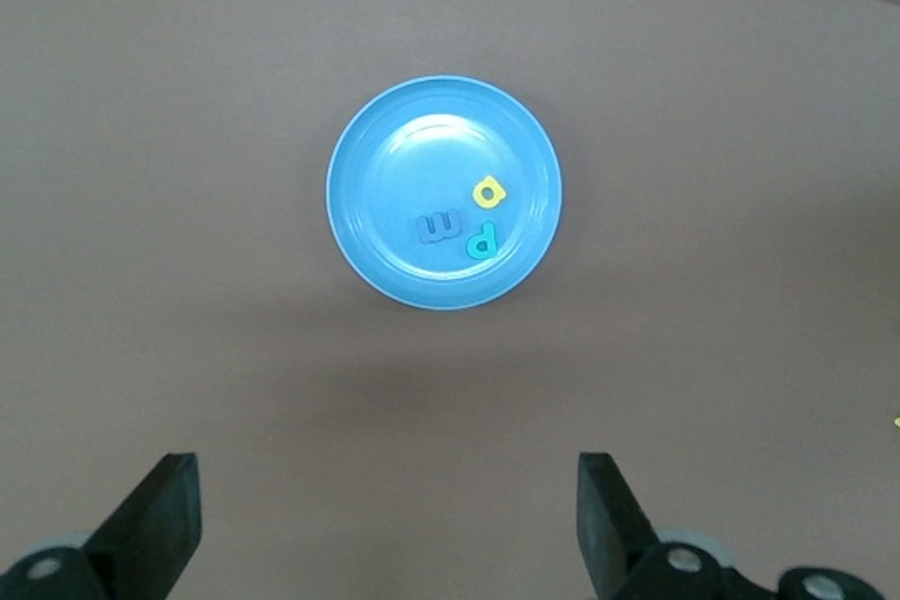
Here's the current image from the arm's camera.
(1) For this image, determine the depth of the blue plate @ column 443, row 179.
Solution: Approximately 21.9 in.
(2) Does the blue plate @ column 443, row 179 have a width larger than 20 in? (Y/N)
Solution: N.
